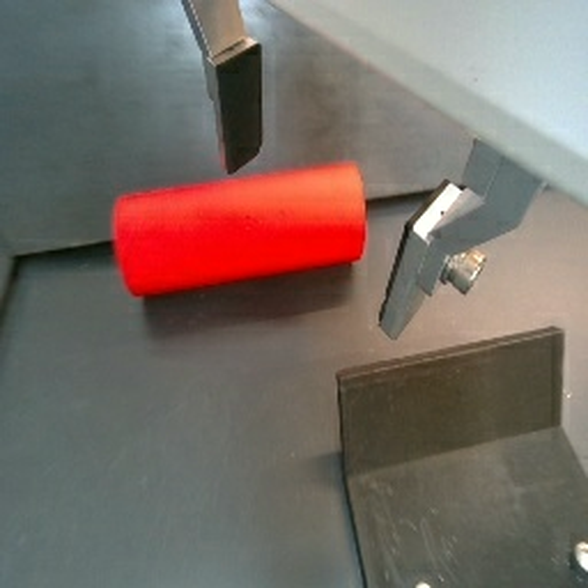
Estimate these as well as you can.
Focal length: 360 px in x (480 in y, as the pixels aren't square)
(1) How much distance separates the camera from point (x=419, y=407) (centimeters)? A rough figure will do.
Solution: Somewhere near 18 cm.
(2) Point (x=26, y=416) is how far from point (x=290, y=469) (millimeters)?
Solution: approx 152 mm
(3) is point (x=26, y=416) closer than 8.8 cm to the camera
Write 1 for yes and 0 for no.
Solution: 0
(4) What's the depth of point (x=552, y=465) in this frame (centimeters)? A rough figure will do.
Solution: Looks like 18 cm.
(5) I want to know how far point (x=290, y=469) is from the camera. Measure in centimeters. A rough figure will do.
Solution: 19 cm, roughly.
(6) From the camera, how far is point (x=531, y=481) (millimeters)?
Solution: 178 mm from the camera.
